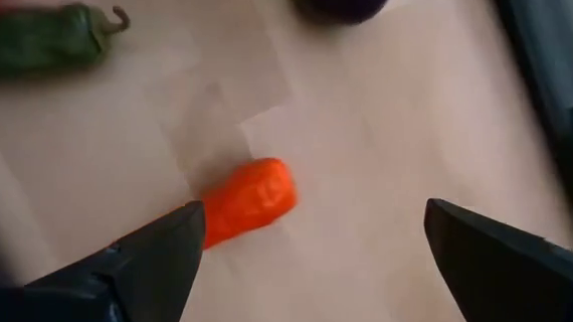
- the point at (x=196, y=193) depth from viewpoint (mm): 228
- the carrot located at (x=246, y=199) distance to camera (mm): 198
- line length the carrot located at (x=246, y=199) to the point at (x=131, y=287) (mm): 134
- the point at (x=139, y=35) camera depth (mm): 217
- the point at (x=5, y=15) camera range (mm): 174
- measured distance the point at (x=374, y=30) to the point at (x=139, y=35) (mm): 175
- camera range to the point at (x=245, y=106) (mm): 235
